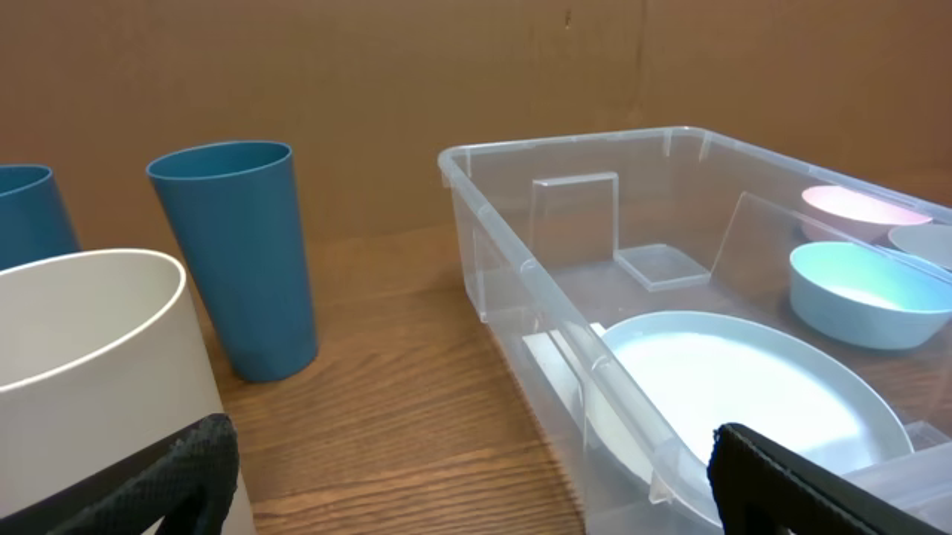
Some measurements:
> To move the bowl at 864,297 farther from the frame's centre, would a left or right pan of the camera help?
Left.
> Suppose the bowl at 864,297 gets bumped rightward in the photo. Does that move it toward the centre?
No.
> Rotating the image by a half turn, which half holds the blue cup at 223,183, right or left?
Right.
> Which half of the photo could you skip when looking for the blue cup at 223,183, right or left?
Right.
